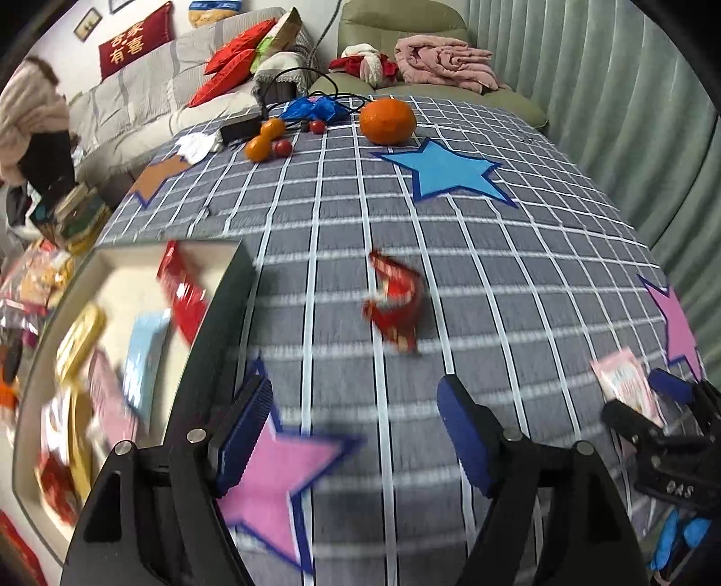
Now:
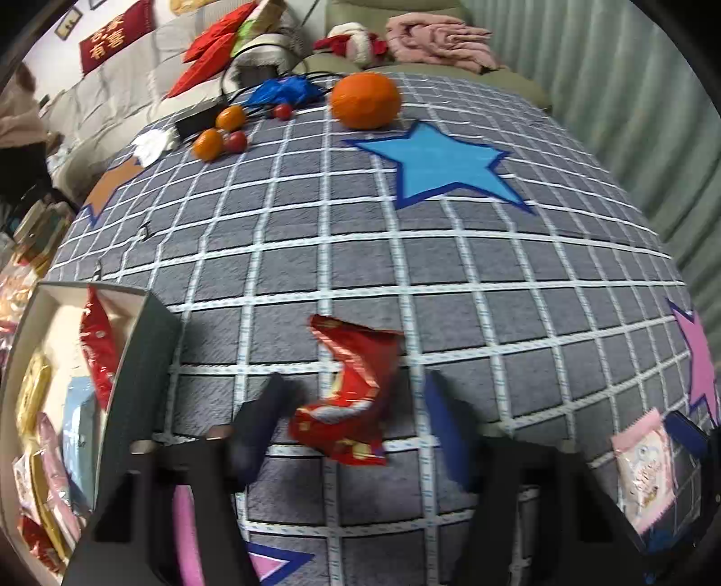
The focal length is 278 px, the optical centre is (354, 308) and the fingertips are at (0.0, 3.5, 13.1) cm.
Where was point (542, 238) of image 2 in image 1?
[524, 224]
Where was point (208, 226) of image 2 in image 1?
[270, 209]
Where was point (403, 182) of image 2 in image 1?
[418, 184]
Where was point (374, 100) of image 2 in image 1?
[395, 121]
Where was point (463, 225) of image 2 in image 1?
[463, 213]
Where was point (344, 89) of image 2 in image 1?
[371, 112]
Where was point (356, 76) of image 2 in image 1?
[380, 100]
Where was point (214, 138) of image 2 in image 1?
[264, 143]
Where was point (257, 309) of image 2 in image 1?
[319, 263]
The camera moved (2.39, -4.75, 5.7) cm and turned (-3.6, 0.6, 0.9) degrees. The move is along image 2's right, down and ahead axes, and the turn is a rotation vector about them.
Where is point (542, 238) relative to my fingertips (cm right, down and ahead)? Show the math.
Match in image 1: (524, 224)
Lens distortion: too large to triangulate
Estimated depth ~ 16.6 cm
Right of the camera ~ 13.9 cm
Down from the camera ~ -5.1 cm
From the fingertips = (right, down, depth) - fingertips = (13.9, -5.1, 16.6) - (0.0, 3.5, 13.1) = (13.9, -8.6, 3.5) cm
Would closing now pinch that exact spot? no
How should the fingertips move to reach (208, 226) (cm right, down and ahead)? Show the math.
Match in image 1: (270, 209)
Lens distortion: too large to triangulate
Estimated depth ~ 17.9 cm
Right of the camera ~ -10.8 cm
Down from the camera ~ -6.0 cm
From the fingertips = (right, down, depth) - fingertips = (-10.8, -6.0, 17.9) - (0.0, 3.5, 13.1) = (-10.8, -9.5, 4.8) cm
Would closing now pinch that exact spot? no
